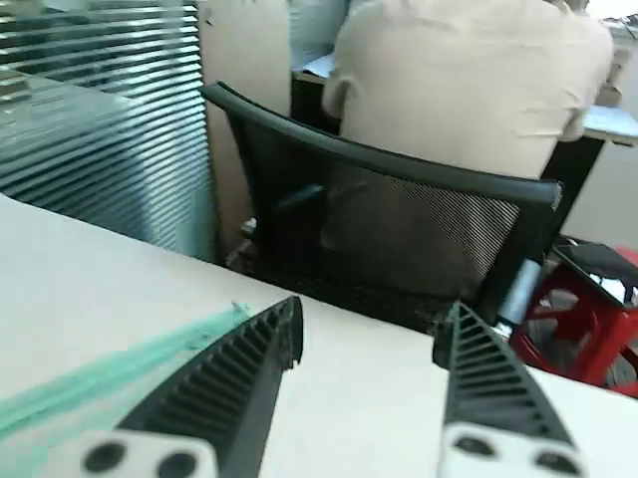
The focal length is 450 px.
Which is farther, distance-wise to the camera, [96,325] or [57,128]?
[57,128]

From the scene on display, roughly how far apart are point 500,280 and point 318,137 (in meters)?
0.324

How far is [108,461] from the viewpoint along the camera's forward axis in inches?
2.83

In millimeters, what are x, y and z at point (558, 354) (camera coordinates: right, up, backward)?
(766, -383, -1507)

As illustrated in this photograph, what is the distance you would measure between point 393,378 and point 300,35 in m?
1.309

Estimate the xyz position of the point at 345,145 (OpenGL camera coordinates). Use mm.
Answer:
(20, 112, -538)

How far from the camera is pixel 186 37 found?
1053mm

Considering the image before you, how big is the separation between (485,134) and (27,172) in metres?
0.786

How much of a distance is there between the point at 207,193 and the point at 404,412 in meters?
1.039

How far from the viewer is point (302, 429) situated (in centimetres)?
39.8

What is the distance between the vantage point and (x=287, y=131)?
0.543 m

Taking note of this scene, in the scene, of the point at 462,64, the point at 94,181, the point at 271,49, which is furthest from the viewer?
the point at 271,49

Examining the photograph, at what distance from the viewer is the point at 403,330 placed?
522 millimetres

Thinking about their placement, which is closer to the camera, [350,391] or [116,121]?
[350,391]

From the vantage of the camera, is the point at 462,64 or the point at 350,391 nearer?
the point at 350,391

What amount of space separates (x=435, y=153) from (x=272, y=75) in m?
0.804

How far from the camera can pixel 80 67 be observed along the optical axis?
831 millimetres

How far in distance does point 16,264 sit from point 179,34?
0.705m

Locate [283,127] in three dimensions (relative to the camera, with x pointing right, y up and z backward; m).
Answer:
(-0.055, 0.135, -0.544)

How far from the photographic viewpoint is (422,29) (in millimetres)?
687

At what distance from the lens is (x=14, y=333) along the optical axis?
44.9cm

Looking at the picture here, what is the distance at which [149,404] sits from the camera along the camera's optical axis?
3.54 inches

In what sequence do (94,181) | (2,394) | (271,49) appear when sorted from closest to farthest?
(2,394), (94,181), (271,49)
